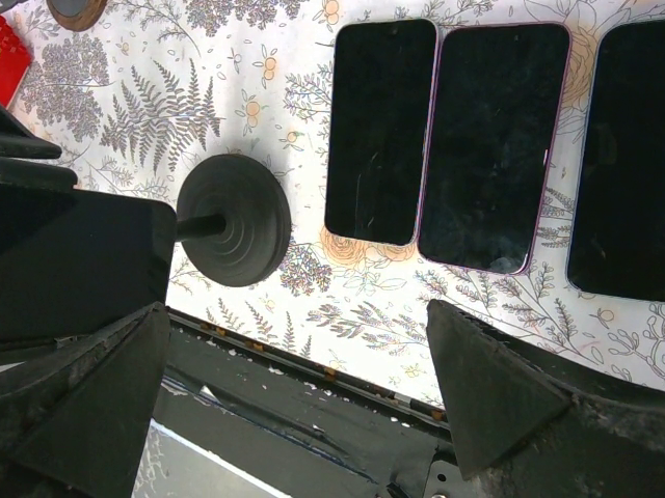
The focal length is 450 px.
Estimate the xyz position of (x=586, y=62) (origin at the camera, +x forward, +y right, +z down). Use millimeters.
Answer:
(262, 142, -105)

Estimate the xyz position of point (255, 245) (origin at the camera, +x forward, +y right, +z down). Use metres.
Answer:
(0.362, -0.063, -0.003)

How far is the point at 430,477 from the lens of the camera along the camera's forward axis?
336mm

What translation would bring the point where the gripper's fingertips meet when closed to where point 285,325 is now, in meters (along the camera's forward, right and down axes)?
(0.232, -0.029, 0.045)

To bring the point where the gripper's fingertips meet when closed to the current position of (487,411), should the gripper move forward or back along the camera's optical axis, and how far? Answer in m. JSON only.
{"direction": "back", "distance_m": 0.046}

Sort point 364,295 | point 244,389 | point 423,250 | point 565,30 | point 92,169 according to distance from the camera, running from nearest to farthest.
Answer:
1. point 565,30
2. point 423,250
3. point 364,295
4. point 244,389
5. point 92,169

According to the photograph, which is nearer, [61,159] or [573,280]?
[573,280]

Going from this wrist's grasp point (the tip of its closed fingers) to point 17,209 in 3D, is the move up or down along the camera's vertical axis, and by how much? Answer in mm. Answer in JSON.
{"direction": "up", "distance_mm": 38}

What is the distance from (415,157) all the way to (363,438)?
225 mm

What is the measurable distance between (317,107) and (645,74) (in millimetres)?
196

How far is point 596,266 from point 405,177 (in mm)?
125

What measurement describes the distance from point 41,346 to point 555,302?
0.952ft

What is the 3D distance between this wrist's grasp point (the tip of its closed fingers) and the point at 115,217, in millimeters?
123

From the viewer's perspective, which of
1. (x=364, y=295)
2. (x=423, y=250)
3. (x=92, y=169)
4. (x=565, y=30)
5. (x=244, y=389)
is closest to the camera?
(x=565, y=30)

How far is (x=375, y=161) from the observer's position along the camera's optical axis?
31.5cm

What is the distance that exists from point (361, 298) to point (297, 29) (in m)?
0.205

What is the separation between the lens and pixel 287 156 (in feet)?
1.153

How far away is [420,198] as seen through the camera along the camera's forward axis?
30.7 cm

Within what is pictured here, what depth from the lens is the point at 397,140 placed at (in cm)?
30.6

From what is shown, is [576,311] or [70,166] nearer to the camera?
[576,311]

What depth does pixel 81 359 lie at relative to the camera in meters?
0.089

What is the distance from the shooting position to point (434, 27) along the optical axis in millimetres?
283

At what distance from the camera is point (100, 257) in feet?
0.707

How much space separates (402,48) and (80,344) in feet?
0.875

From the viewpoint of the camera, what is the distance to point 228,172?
1.196ft

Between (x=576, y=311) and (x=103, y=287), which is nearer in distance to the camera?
(x=103, y=287)

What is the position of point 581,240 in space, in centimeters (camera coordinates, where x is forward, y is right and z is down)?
(27.1, 14.5, -0.5)
